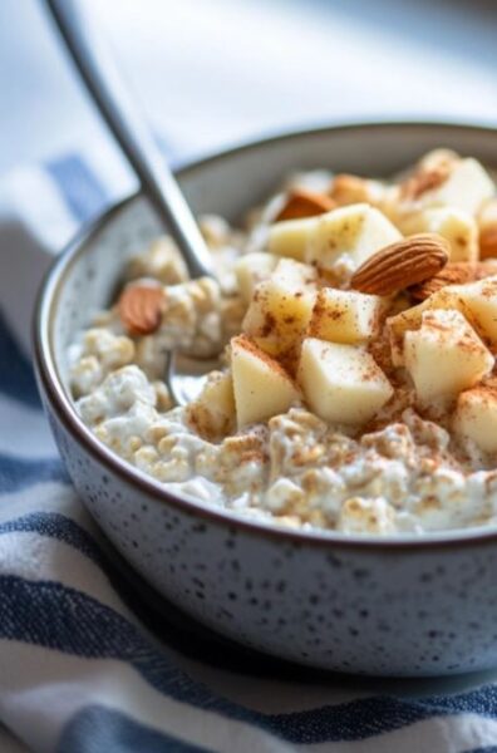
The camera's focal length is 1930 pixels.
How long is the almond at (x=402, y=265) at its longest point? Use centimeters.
~2.2 centimeters
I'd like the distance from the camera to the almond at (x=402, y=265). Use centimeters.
~39.1 centimeters
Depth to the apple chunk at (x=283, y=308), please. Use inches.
~15.5 inches
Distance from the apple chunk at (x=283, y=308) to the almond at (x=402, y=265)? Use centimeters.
~2.6 centimeters
